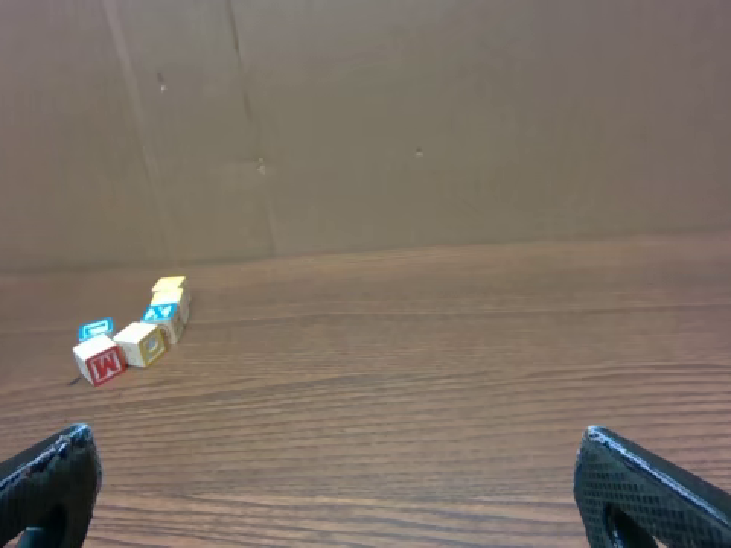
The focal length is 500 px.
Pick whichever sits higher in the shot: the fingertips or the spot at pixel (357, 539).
the fingertips
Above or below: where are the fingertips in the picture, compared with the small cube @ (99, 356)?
below
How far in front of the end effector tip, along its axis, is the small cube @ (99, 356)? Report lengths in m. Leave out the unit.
0.293
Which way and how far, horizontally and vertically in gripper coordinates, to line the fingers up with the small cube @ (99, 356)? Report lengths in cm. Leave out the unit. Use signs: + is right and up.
-21.0, -17.9
